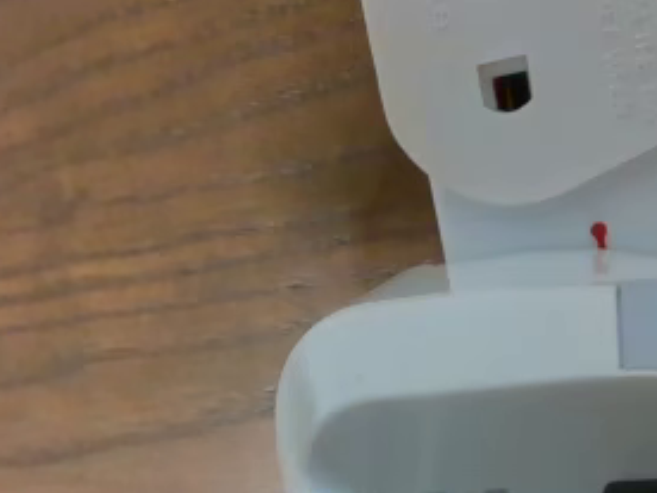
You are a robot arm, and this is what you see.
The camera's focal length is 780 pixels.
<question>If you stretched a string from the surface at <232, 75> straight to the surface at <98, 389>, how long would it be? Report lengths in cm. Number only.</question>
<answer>7</answer>
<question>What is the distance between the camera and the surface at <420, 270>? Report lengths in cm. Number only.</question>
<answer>11</answer>
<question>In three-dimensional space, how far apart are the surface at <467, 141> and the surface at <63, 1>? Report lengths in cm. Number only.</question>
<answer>9</answer>
